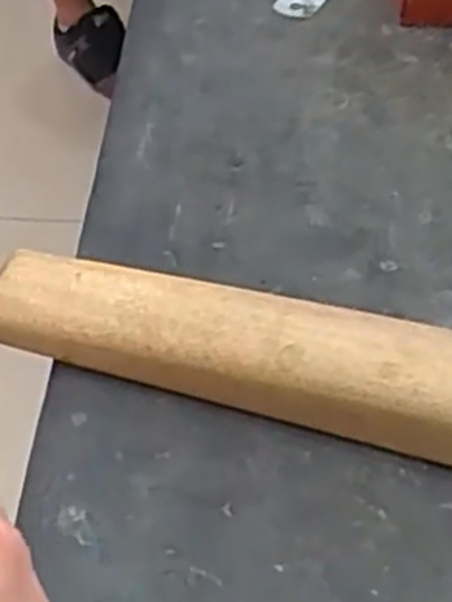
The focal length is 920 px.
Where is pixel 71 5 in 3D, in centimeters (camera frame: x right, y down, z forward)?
(-26.9, -51.2, 162.3)

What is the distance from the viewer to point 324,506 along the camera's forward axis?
25.0 cm

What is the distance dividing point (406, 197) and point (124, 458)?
146 mm

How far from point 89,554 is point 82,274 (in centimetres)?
8.4

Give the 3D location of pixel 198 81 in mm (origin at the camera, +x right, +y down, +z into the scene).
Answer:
(-12, -91, 390)

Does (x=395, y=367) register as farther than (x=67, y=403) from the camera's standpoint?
No

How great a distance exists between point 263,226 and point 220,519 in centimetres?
12.0

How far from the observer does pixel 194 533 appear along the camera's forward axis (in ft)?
0.81

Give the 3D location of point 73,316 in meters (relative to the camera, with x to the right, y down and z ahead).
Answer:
(-0.046, 0.005, 0.272)

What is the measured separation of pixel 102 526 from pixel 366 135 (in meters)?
0.19

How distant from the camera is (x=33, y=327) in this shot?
0.28 meters

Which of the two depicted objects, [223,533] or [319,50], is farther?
[319,50]

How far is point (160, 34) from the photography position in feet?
1.35

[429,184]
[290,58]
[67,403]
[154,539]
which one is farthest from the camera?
[290,58]

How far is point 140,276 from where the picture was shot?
0.916 ft

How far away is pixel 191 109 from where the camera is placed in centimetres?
37.5

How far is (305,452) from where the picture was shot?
263 millimetres

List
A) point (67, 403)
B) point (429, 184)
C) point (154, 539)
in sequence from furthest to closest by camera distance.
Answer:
point (429, 184) → point (67, 403) → point (154, 539)

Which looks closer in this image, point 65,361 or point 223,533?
point 223,533

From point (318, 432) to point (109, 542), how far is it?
6.8 centimetres

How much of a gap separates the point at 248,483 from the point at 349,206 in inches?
4.81

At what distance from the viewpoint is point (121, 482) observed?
0.843 ft

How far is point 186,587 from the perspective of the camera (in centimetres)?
23.5
